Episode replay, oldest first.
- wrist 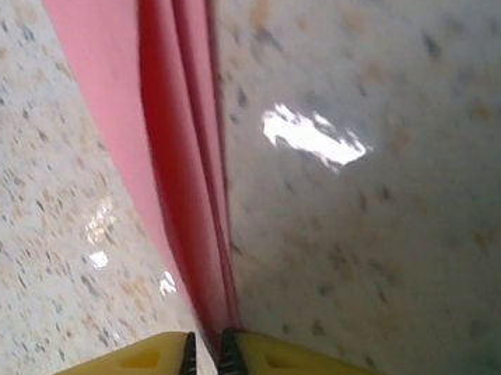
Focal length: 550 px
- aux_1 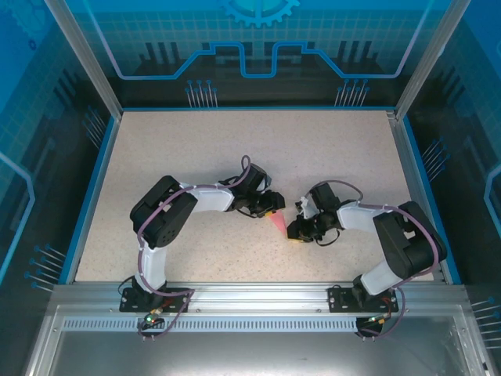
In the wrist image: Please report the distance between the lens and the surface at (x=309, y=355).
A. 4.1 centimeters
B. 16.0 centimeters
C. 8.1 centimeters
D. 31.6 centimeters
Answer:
C.
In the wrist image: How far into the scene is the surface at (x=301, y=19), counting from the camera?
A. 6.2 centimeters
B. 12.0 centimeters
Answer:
A.
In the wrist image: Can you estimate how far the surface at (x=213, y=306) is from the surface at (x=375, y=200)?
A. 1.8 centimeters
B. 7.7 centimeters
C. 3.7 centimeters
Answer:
C.
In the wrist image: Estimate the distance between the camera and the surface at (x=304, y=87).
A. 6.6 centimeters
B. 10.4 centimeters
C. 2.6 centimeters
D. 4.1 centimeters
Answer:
A.
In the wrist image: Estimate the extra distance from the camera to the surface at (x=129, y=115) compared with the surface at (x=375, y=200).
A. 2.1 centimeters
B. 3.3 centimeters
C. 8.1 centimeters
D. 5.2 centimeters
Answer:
A.
